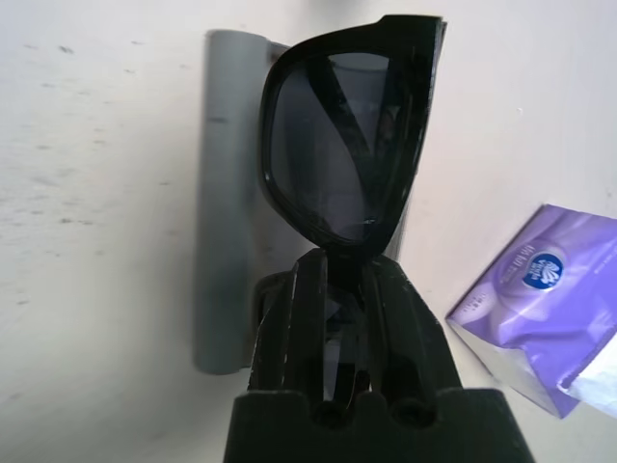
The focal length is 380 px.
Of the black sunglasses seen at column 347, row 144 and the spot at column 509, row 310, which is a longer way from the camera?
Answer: The spot at column 509, row 310
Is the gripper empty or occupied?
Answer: Occupied
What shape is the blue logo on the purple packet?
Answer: Roughly oval
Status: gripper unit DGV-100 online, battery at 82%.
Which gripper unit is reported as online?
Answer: DGV-100
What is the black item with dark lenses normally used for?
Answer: It is worn to shield the eyes from bright sunlight.
